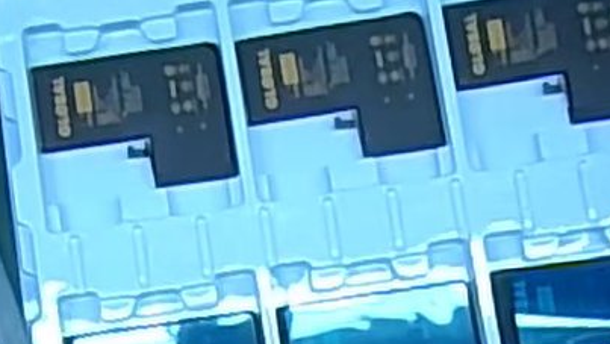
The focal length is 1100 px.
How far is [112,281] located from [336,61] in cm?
14.9

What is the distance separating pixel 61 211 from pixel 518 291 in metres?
0.217

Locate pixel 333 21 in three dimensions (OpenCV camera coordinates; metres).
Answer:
(0.013, -0.072, 0.537)

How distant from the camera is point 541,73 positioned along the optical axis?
544 mm

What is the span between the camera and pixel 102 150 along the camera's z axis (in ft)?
1.699

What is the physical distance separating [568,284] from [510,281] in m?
0.027

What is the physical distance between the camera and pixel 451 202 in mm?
527

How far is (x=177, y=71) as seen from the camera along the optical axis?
0.527 meters

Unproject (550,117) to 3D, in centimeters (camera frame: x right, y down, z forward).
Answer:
(11.5, -2.5, 54.1)

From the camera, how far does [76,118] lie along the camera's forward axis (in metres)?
0.519

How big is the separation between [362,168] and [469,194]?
0.167 feet

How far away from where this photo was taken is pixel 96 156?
0.517 metres

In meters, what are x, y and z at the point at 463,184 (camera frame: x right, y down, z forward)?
(0.074, 0.006, 0.529)

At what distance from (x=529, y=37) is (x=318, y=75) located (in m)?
0.101

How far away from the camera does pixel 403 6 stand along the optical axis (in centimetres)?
54.1

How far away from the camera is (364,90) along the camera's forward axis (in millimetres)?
535

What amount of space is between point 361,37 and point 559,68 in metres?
0.095

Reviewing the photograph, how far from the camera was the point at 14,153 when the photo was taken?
515mm
